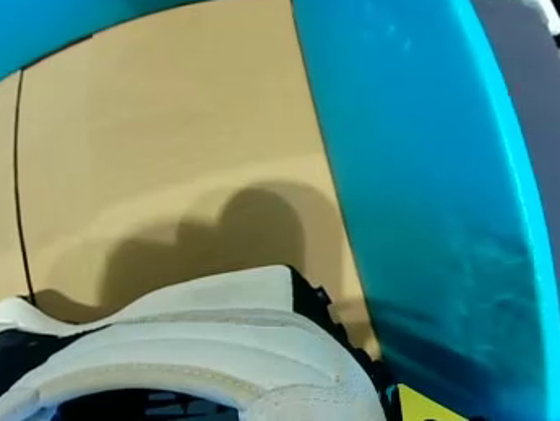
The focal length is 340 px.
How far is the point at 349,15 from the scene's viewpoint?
0.464ft

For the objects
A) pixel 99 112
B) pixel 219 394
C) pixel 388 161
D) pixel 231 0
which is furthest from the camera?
pixel 231 0

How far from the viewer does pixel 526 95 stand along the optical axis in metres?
0.252

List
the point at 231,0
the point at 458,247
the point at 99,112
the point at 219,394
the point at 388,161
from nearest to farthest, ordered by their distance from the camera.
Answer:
the point at 219,394, the point at 458,247, the point at 388,161, the point at 99,112, the point at 231,0

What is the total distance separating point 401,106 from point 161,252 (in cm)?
14.6

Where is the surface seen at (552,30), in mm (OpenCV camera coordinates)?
(825, -663, 756)

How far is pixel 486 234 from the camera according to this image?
0.087 m

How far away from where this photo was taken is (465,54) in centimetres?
8.0

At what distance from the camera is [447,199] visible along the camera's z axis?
0.339 ft

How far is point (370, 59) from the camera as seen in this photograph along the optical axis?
0.436 feet

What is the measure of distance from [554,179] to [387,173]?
0.746 feet

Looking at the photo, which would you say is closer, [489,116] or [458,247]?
[489,116]

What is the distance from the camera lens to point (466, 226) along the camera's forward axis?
3.76 inches

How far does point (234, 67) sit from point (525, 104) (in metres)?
0.255

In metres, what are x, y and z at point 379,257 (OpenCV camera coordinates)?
(0.050, 0.024, 0.168)

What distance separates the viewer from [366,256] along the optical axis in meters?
0.184

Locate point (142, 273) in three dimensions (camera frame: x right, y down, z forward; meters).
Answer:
(-0.082, 0.033, 0.185)

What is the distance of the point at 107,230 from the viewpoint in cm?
18.7

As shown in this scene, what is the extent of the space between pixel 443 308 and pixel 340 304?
0.086 m

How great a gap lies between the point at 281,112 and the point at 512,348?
0.587ft

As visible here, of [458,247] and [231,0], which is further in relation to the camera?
[231,0]

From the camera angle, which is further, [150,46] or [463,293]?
[150,46]

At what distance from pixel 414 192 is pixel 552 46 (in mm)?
357
